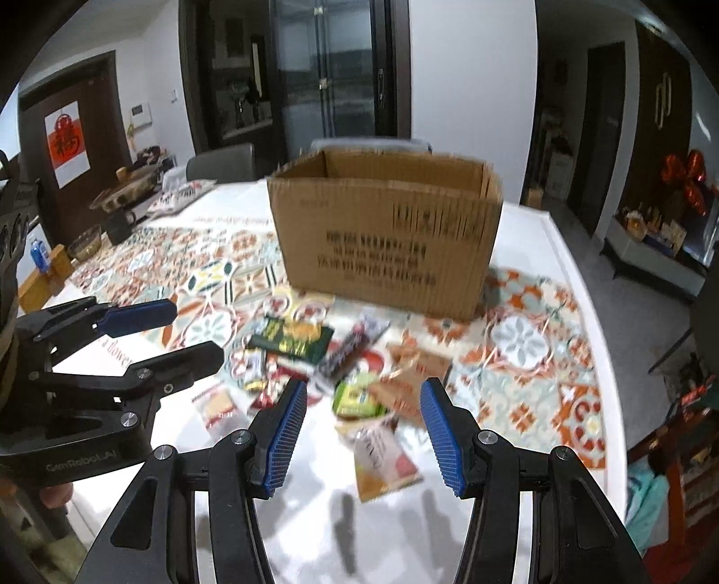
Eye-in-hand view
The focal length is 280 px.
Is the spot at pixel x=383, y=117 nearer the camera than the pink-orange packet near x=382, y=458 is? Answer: No.
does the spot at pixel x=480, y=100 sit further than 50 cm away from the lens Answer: Yes.
